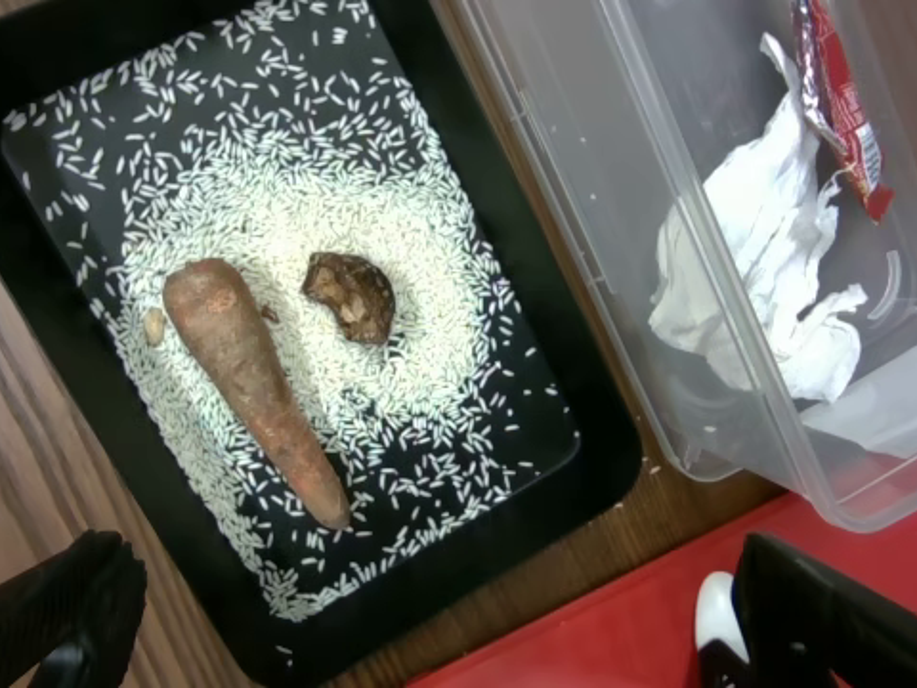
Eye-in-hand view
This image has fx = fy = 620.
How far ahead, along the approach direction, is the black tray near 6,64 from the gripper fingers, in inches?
7.1 inches.
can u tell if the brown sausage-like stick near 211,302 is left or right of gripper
Left.
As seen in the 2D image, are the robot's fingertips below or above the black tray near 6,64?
Below.
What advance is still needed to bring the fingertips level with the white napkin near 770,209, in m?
0.223 metres.
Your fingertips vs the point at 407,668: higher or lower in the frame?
Higher.
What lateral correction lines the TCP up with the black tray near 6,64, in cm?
Left 16.0 centimetres.
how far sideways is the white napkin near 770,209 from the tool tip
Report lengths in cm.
Right 15.9 centimetres.
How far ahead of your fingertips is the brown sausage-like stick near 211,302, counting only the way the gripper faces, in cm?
14.5 centimetres.
